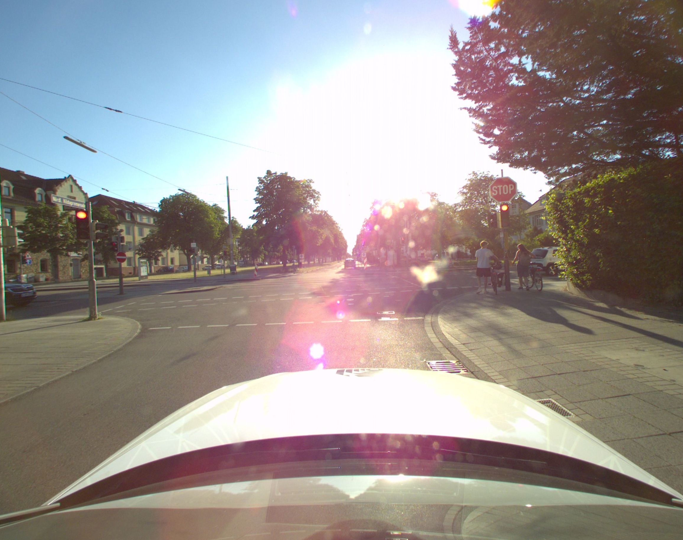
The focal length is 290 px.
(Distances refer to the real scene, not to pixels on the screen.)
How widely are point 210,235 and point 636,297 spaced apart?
63333 mm

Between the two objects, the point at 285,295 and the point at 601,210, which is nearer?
the point at 601,210

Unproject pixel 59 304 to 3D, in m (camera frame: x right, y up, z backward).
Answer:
(-12.54, -1.50, -13.55)

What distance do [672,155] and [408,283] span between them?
1111cm

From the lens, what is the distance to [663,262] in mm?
5111

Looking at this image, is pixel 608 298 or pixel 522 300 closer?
pixel 608 298

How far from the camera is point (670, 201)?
15.5 ft

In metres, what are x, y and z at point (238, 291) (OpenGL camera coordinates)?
(-5.14, -1.06, -14.76)

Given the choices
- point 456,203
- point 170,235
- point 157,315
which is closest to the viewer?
point 157,315

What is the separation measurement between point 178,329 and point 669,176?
10.2 metres

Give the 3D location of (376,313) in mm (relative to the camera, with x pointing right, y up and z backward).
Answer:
(974, -1168, -7867)

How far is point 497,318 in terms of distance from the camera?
626cm

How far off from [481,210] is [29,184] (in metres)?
67.0

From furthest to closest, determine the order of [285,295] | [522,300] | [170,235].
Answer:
[170,235], [285,295], [522,300]

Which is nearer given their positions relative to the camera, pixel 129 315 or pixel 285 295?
pixel 129 315

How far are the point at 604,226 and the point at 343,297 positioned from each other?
791 centimetres

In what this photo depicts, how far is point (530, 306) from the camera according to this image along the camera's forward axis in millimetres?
7021

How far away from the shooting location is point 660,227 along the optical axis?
4968 millimetres

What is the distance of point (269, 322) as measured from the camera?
7.25 metres

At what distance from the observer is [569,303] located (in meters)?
6.90

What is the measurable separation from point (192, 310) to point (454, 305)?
8490 mm

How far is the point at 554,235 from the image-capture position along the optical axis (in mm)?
8862

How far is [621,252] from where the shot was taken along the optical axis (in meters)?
5.97
